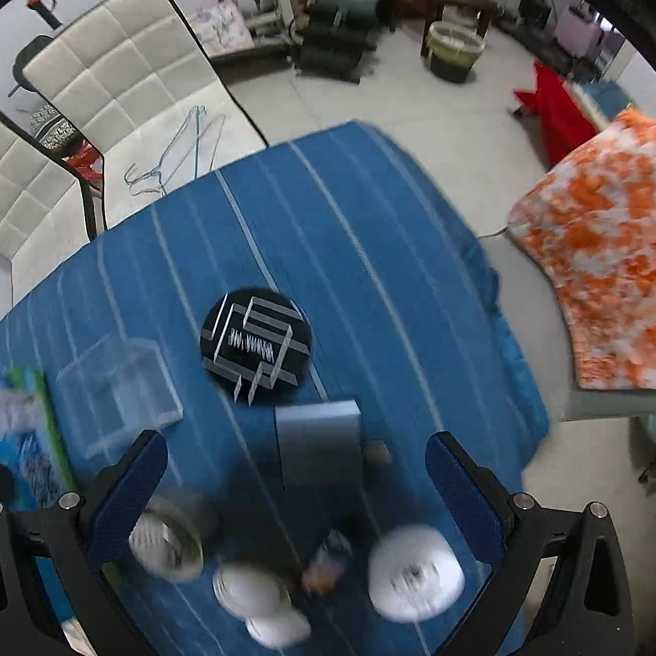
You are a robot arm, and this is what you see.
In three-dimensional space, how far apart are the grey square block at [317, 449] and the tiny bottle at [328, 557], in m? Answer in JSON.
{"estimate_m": 0.09}
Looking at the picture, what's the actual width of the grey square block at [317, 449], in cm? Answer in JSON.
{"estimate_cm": 5}
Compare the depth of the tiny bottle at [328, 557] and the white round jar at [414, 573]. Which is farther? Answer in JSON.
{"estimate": "tiny bottle"}
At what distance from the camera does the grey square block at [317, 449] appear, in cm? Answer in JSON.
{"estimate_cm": 18}
